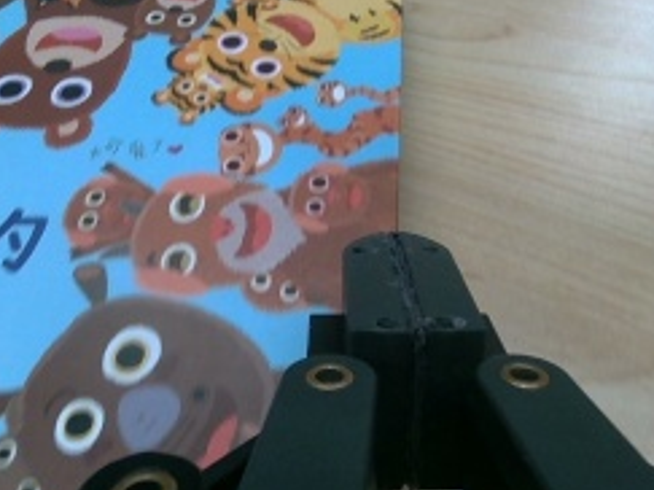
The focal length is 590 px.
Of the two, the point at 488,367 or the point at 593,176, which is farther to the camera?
the point at 593,176

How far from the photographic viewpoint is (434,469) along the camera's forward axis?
0.253 feet

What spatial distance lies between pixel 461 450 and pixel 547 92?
0.14 metres

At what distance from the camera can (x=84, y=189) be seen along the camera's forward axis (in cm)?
14.4

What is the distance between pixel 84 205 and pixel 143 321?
3.7cm

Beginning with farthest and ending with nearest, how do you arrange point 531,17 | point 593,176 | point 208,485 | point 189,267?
point 531,17 > point 593,176 > point 189,267 > point 208,485

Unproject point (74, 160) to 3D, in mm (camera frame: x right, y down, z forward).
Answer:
(-64, -21, 150)

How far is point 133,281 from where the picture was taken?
129mm

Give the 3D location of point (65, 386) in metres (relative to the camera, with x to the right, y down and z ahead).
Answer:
(-0.052, 0.028, 0.117)

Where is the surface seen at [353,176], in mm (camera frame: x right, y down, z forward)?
(7, -16, 140)

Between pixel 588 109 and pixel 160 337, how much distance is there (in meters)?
0.14

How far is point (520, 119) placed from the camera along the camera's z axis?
6.87 inches

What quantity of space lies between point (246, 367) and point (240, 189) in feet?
0.15

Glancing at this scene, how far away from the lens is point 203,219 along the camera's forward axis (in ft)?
0.45

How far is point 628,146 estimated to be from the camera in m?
0.17

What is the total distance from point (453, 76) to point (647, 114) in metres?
0.06

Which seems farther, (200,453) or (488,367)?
(200,453)

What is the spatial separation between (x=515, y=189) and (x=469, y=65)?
5.1cm

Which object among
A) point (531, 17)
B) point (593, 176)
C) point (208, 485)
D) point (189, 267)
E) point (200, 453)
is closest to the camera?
point (208, 485)

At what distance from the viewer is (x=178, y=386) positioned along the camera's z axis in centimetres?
11.5

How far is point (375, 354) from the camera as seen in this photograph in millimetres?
76

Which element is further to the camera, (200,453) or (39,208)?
(39,208)

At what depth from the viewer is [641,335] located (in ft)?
0.45
